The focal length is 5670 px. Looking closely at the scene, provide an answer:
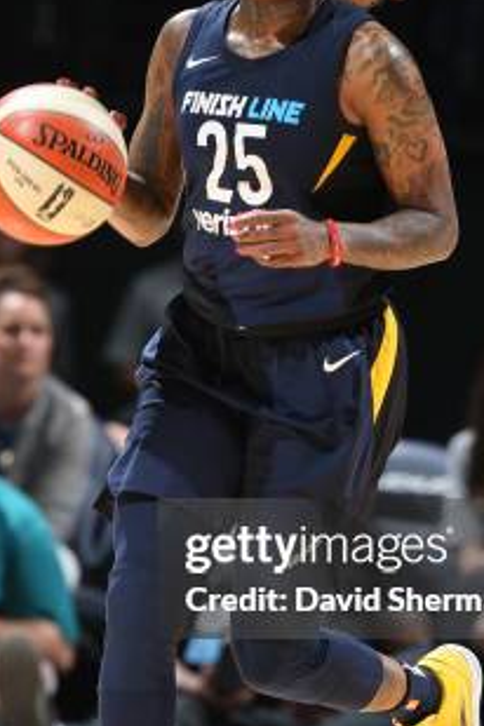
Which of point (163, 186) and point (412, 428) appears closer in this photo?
point (163, 186)

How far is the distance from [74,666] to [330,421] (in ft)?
25.4

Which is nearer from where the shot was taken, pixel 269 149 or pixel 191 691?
pixel 269 149

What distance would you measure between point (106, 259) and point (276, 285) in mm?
13620

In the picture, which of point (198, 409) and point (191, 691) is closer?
point (198, 409)

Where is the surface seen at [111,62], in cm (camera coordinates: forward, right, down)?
(2376, -55, -126)

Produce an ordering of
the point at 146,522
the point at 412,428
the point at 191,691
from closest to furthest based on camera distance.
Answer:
the point at 146,522 → the point at 191,691 → the point at 412,428

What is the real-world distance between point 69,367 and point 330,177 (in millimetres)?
11555

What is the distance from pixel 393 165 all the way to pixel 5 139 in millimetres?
710

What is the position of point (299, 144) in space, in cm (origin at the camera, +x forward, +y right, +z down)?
(983, 10, -38)

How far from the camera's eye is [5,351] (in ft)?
58.8

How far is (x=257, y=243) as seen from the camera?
30.5 feet

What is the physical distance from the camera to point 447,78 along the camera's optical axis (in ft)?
78.7

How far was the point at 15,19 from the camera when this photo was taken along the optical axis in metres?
24.0

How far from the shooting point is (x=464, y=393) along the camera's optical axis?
23.3 meters

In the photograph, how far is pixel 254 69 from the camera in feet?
32.6

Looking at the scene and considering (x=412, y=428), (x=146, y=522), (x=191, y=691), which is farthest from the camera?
(x=412, y=428)

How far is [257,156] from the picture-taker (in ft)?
32.3

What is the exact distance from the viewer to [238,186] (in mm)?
9858

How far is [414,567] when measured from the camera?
1132 centimetres

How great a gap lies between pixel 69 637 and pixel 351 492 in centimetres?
700

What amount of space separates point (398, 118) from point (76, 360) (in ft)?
44.6

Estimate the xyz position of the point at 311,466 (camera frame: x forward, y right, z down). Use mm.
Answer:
(9845, 120, 179)
